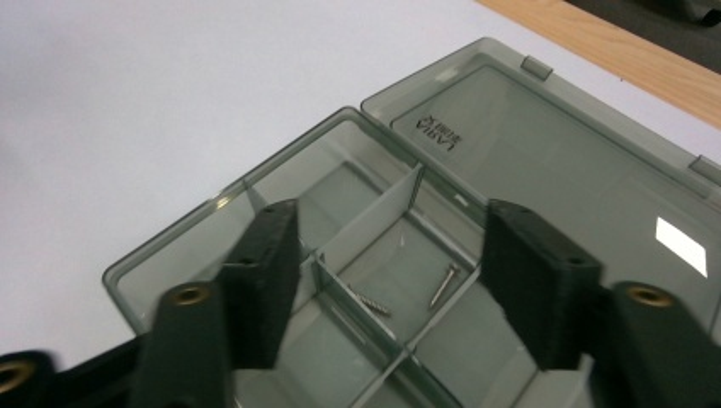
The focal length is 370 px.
* **the spot at (521, 310) depth from viewpoint:** 7.9 centimeters
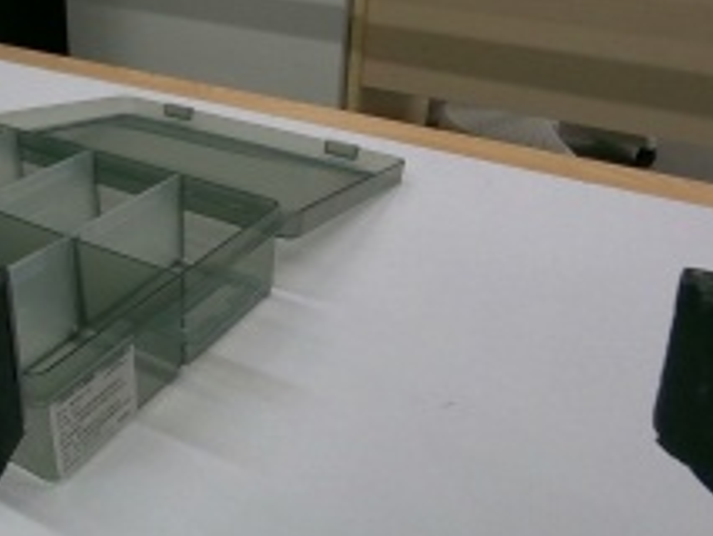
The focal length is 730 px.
* **the spot at (513, 256) depth from viewpoint:** 34.7 centimeters
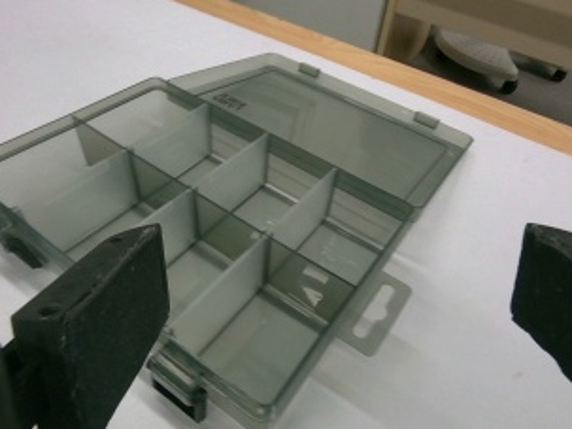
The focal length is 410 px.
* **the spot at (110, 333) depth from viewpoint:** 7.0 centimeters
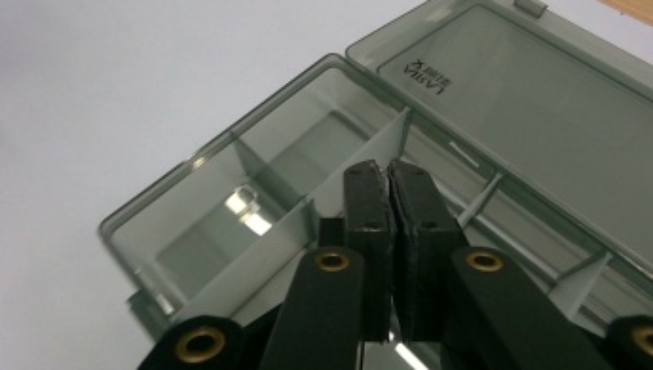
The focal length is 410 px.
* **the spot at (481, 327) depth from viewpoint:** 6.1 centimeters
